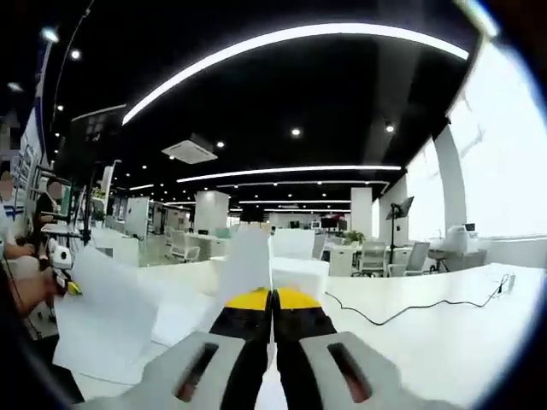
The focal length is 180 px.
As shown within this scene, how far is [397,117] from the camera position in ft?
7.535

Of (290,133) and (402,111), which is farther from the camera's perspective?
(290,133)

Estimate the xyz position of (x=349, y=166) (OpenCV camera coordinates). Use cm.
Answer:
(183.0, -98.6, 396.5)

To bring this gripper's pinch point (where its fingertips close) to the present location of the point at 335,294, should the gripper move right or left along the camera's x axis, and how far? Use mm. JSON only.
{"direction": "right", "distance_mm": 264}

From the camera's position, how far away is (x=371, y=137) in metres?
3.063

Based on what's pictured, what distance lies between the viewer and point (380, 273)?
262.9cm

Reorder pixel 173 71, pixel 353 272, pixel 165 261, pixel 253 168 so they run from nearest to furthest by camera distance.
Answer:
pixel 173 71, pixel 353 272, pixel 165 261, pixel 253 168

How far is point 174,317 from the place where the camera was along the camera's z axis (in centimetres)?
37.8

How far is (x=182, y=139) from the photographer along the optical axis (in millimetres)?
2976

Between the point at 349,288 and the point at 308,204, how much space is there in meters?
4.924

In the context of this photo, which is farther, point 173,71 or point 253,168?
point 253,168

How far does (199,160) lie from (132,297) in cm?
376.6

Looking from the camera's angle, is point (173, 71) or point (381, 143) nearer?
point (173, 71)

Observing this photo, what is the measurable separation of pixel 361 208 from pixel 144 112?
628.1 cm

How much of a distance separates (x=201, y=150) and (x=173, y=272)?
118.46 inches

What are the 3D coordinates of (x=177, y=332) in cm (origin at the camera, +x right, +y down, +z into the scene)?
(-22.6, 29.6, 30.6)

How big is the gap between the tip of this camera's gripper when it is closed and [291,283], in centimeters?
43.1

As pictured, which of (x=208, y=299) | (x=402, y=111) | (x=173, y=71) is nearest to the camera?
(x=208, y=299)

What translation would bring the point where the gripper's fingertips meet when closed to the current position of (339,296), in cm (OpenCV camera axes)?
(26.9, 31.7, 52.4)

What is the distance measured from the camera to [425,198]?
2.662 meters

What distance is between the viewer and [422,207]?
9.093 feet

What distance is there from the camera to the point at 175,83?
1.496 metres

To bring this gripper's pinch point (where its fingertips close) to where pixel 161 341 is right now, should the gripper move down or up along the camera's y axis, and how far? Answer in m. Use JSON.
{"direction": "down", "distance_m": 0.233}

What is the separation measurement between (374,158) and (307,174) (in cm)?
197.6

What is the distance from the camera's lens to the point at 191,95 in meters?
2.195

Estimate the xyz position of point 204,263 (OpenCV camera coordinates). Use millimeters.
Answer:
(-490, 400, 1192)

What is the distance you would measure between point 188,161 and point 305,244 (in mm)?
3795
